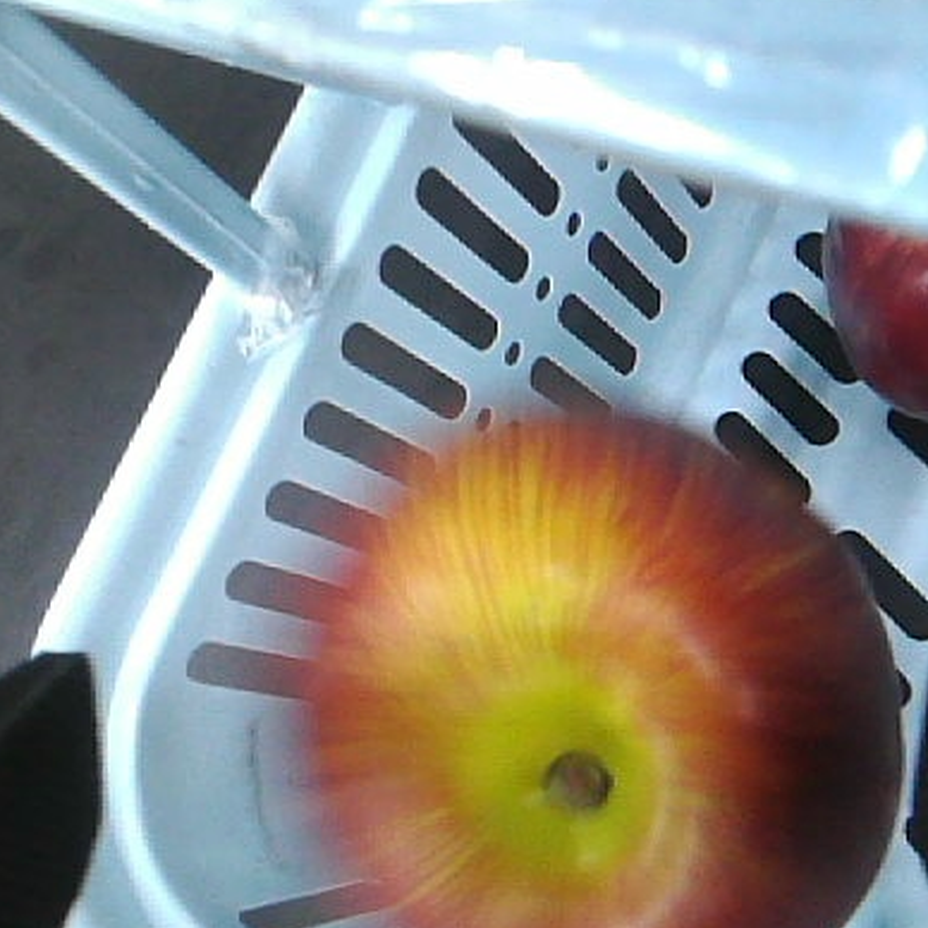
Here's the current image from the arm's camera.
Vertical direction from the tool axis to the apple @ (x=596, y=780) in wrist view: Down.
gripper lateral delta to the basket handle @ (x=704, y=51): 1.3 cm to the right.
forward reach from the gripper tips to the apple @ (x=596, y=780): 1.7 cm.
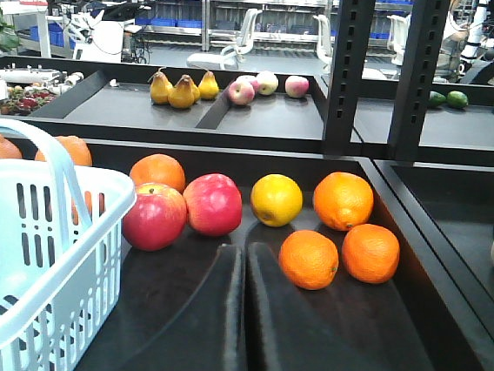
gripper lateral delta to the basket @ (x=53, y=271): 13.1 cm to the left.
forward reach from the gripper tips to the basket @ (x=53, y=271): 15.9 cm.
